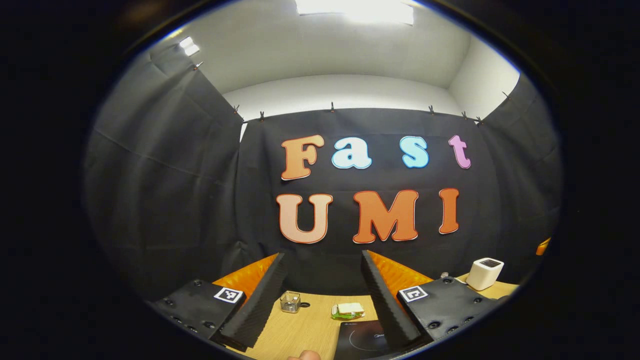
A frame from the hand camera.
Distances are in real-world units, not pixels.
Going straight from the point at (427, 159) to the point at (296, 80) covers 270 centimeters.
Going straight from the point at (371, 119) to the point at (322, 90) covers 174 centimeters.
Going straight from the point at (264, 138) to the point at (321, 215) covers 74 centimeters.
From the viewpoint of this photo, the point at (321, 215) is 83 centimeters away.
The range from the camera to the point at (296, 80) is 235 centimeters.
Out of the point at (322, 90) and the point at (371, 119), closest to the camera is the point at (371, 119).
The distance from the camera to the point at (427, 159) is 77 centimeters.
